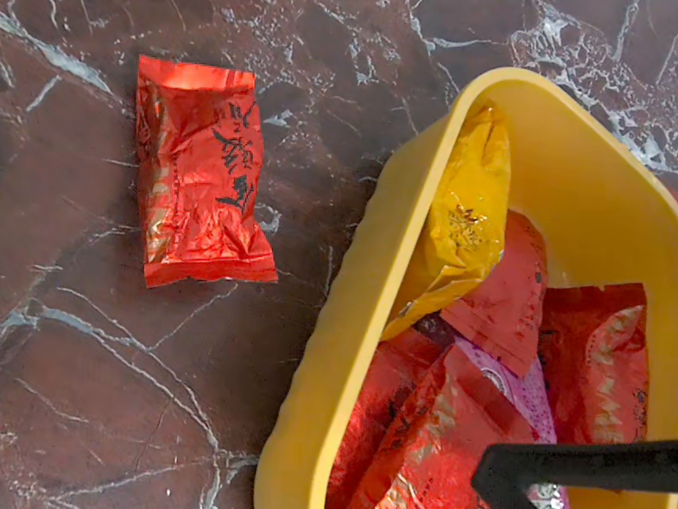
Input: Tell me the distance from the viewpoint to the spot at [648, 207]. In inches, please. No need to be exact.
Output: 14in
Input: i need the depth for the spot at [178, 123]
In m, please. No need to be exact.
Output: 0.23m
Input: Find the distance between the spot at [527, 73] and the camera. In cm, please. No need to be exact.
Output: 30cm
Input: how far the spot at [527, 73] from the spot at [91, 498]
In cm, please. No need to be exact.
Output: 26cm
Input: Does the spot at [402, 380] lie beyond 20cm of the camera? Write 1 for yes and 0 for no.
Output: 1
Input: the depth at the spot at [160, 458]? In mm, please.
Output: 229mm
